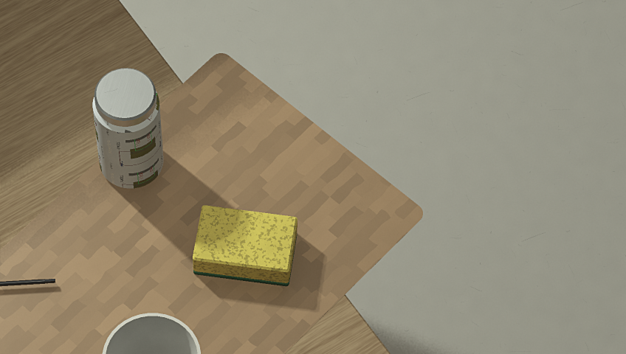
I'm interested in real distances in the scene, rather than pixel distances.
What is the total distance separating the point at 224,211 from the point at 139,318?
0.173m

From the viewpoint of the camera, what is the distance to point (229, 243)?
2.467m

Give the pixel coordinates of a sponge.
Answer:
[245, 245]

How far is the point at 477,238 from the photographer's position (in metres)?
3.395

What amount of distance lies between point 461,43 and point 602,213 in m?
0.318

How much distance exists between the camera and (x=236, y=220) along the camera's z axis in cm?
247.9

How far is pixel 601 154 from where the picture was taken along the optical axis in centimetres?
346.0

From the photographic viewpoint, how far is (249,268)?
2.457 metres

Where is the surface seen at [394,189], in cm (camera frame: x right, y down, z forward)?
(8.0, 1.2, 253.5)

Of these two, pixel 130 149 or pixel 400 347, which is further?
pixel 400 347

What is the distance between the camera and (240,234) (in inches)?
97.28

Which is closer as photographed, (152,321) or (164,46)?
(152,321)

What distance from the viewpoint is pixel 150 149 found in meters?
2.476

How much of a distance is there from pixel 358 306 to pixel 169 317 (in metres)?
1.003

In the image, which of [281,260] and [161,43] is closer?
[281,260]

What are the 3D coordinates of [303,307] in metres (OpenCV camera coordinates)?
(-0.009, 0.124, 2.471)

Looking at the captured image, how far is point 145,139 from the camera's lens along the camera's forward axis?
96.60 inches

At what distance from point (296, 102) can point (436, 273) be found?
316mm
